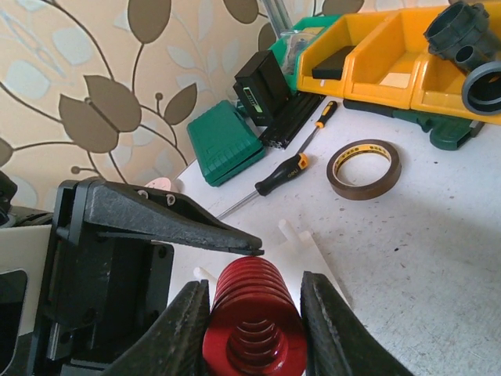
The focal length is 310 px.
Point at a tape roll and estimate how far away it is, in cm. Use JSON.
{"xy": [352, 192], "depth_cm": 40.7}
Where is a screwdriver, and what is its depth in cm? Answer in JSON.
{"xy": [291, 168], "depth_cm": 48.0}
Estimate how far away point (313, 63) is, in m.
0.593
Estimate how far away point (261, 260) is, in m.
0.114
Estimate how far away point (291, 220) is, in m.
0.445
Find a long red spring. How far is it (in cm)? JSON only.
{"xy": [254, 334], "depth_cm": 9.3}
